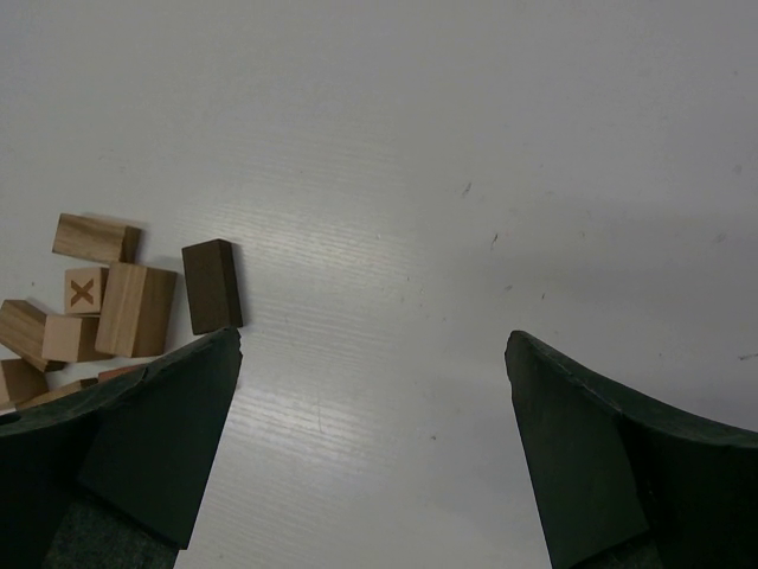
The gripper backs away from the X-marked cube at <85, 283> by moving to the right.
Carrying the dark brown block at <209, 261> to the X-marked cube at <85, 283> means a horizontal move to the left in the frame.
